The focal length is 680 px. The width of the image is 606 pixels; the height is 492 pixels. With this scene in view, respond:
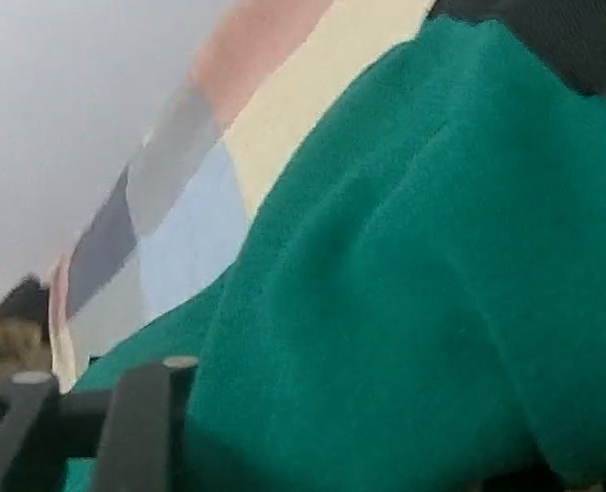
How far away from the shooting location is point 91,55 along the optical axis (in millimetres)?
1747

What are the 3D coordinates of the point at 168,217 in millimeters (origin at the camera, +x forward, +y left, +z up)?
(712, 142, 30)

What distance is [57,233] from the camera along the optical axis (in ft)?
6.777

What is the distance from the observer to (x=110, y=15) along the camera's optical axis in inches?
66.53

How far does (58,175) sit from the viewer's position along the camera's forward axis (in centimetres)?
194.7

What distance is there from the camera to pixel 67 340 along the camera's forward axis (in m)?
0.857

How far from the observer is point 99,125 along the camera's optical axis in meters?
1.875

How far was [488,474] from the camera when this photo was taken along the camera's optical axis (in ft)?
0.227

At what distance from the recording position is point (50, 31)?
1686mm

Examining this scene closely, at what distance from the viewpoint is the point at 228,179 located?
2.021 ft

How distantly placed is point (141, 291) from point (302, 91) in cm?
27.7

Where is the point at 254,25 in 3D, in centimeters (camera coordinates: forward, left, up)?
(71.3, 5.3, 23.8)

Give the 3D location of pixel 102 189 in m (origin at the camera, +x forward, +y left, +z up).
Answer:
(1.996, 0.604, 0.164)

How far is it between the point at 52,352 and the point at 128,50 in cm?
111.9
